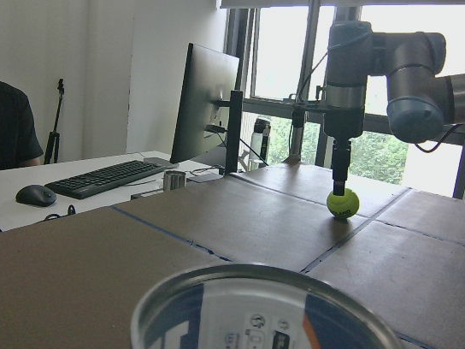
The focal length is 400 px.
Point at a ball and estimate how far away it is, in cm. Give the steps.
Pixel: (344, 207)
Endpoints: (328, 207), (358, 200)
Span in pixels = √((358 − 328)² + (207 − 200)²) = 31 px
Actual span ≈ 6.4 cm
Distance from the camera = focal length × actual span ÷ span in pixels = 400 × 6.4 ÷ 31 = 82.6 cm
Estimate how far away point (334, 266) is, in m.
0.63
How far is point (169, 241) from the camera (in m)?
0.66
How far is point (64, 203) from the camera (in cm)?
106.2
